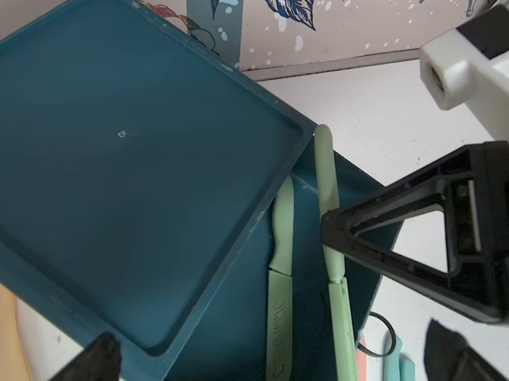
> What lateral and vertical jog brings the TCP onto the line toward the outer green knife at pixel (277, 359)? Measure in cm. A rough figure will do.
0 cm to the right; 13 cm down
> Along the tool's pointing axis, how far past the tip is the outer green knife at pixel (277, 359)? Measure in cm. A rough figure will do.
8 cm
